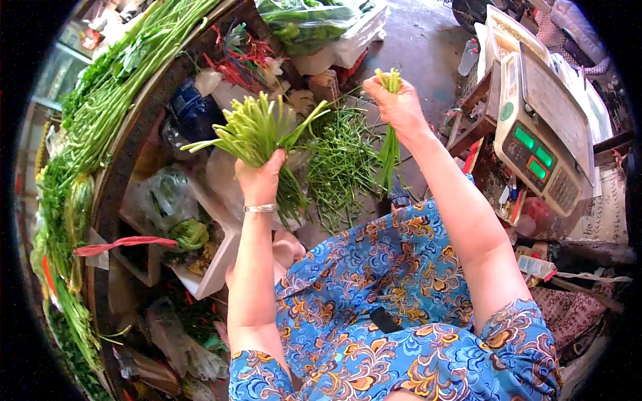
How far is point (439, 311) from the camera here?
0.306 metres

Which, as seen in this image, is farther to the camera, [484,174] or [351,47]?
[351,47]

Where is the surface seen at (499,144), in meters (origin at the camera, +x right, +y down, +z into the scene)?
(0.321, -0.107, 0.277)

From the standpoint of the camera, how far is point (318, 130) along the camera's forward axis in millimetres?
771

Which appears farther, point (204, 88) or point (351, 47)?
point (351, 47)

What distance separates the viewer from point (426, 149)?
0.260 meters

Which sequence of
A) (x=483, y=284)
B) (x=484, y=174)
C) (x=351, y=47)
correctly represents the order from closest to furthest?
(x=483, y=284), (x=484, y=174), (x=351, y=47)

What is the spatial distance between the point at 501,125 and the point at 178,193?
939 millimetres

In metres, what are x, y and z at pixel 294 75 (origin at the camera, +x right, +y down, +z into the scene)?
(-0.126, -0.463, 0.650)

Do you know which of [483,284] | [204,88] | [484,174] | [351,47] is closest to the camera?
[483,284]

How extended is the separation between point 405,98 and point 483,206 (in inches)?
7.53

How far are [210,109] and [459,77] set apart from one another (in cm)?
128.7

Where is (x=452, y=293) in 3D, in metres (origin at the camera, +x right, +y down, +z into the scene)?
(0.227, 0.171, 0.300)

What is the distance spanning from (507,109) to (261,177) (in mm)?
482

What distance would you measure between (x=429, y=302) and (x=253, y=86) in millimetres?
644

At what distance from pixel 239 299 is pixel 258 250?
0.289 ft

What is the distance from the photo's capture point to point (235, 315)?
0.871ft

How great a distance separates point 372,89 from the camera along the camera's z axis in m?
0.282

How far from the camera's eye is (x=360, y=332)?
33.3cm

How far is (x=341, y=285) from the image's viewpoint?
46.3 centimetres

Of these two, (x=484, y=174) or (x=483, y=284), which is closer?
(x=483, y=284)

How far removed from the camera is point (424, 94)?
34.74 inches

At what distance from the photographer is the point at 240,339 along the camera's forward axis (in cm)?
23.4
